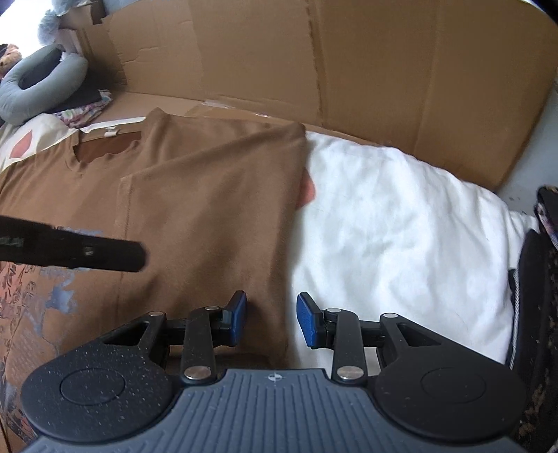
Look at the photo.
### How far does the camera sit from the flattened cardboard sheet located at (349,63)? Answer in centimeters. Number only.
21.1

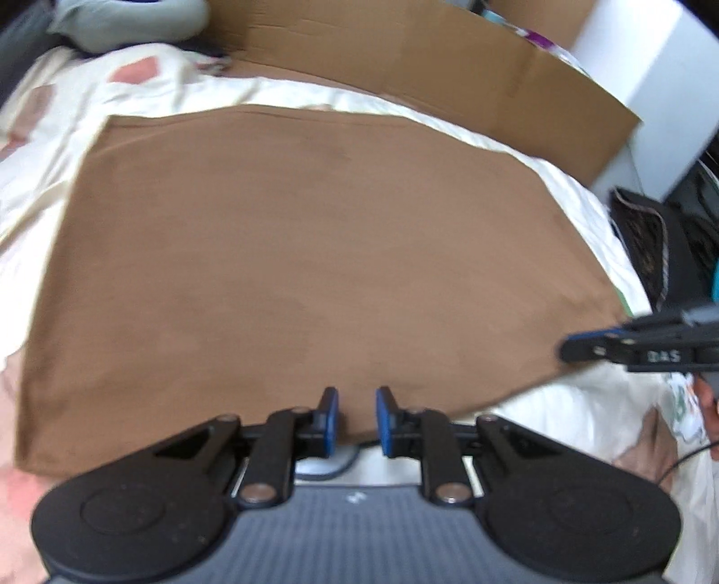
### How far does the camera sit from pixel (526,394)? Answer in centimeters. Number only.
19.5

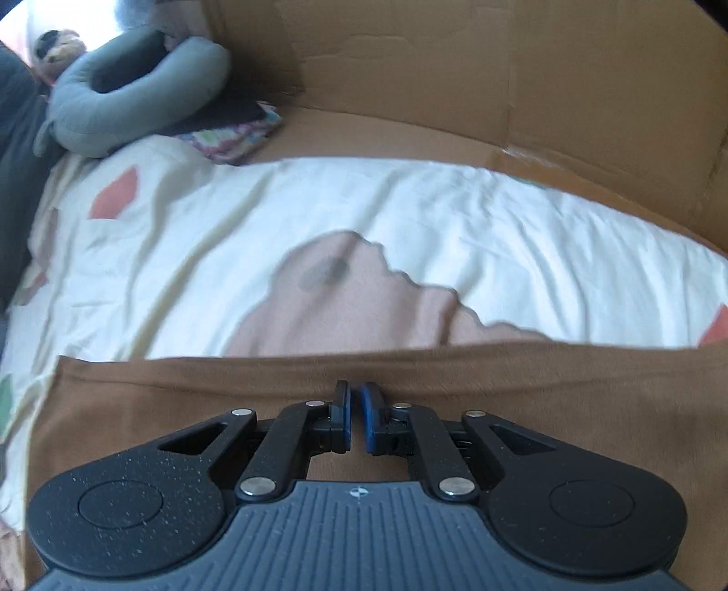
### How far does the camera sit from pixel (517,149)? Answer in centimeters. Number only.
29.4

